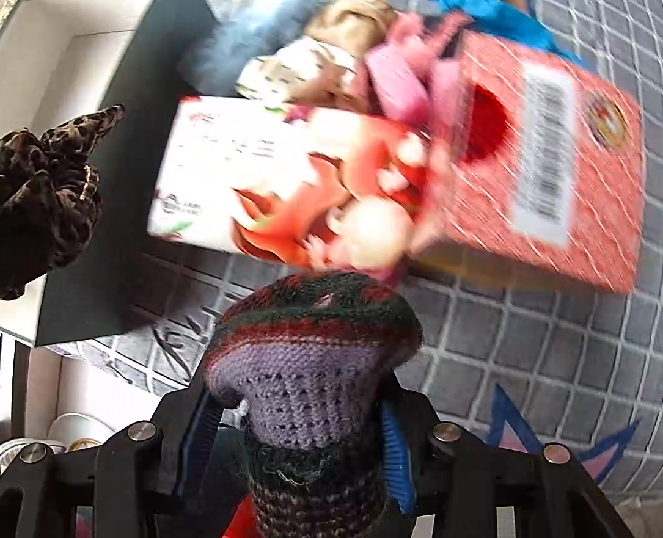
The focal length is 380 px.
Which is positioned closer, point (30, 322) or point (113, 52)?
point (30, 322)

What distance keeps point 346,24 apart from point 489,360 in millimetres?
251

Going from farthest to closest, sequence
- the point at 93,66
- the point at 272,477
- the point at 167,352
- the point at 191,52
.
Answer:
the point at 93,66 > the point at 167,352 > the point at 191,52 > the point at 272,477

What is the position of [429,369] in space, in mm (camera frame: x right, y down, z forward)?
(67, 67, 241)

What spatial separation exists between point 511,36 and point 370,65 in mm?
146

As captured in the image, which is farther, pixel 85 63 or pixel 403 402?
pixel 85 63

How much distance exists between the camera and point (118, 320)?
10.03 inches

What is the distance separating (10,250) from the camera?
8.8 centimetres

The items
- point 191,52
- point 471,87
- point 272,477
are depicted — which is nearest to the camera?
point 272,477

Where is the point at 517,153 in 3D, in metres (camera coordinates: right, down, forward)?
(0.058, -0.035, 0.103)

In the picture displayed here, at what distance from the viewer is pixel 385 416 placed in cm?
9.0

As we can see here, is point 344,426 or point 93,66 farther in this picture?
point 93,66

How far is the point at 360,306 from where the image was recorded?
9.1cm

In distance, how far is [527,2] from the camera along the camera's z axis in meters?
0.251

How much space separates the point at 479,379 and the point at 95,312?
0.881 feet

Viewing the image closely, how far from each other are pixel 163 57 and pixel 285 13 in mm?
91

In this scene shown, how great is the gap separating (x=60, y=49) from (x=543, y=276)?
47.2 centimetres

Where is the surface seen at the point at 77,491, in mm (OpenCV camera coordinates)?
(-54, 50, 58)

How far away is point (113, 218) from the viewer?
0.221m

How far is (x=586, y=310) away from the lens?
0.236 meters

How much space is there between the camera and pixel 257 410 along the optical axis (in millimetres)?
85

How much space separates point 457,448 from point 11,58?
441 millimetres

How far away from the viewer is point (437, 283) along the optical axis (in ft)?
0.813
